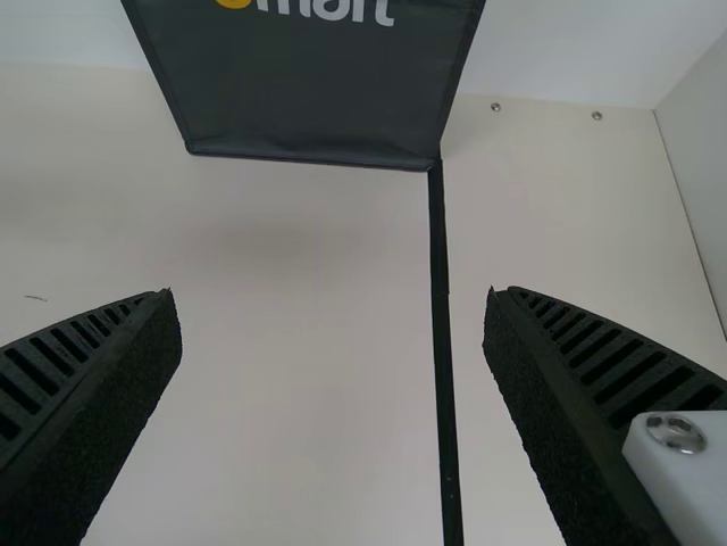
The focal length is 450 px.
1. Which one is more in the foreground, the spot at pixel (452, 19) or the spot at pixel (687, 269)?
the spot at pixel (452, 19)
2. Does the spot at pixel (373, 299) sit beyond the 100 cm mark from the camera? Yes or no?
no
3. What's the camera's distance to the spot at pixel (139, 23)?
about 37.6 cm
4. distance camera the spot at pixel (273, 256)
about 47.4 cm
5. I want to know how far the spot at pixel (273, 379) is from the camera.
about 41.9 cm
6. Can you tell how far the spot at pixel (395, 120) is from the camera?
about 47.3 cm
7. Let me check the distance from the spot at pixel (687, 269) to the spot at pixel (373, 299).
about 36.2 cm
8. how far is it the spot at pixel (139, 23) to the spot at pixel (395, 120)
about 25.0 cm
